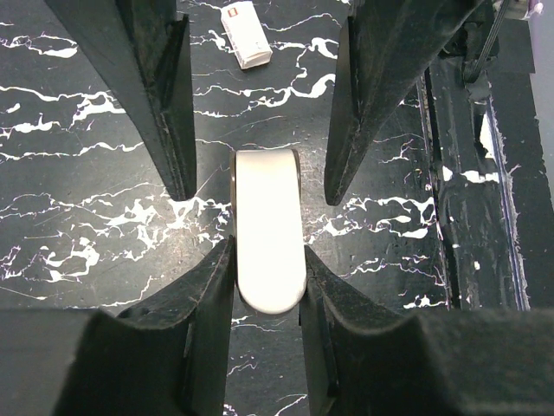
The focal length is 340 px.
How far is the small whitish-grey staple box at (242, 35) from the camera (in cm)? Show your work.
Physical span ≈ 3.2 cm
Endpoints: (230, 41), (262, 28)
Apparent span = √((262 - 230)² + (41 - 28)²) = 35 px
Depth = focal length · physical span / apparent span = 340 · 3.2 / 35 = 31.1 cm
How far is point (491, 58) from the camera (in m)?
0.363
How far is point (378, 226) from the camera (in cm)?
31.8
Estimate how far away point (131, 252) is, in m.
0.282
